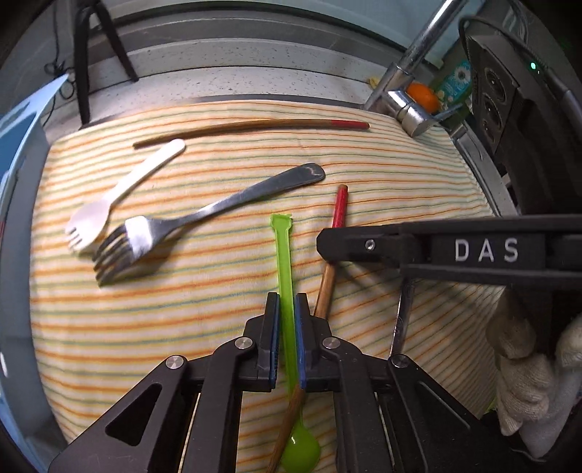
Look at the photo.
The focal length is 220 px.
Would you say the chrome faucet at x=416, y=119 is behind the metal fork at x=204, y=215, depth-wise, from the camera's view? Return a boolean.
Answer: true
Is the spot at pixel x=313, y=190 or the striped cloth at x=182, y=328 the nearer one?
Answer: Going with the striped cloth at x=182, y=328.
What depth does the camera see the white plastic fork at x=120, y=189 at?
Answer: Roughly 117 millimeters from the viewpoint.
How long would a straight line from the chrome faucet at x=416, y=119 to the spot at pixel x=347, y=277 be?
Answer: They're about 220 millimeters apart.
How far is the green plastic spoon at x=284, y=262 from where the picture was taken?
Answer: Estimated at 132 millimeters.
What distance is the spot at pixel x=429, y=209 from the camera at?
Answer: About 186 millimeters from the camera.
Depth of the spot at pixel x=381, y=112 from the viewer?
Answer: 247 millimeters.
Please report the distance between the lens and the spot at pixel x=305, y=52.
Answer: Looks like 264 millimeters.
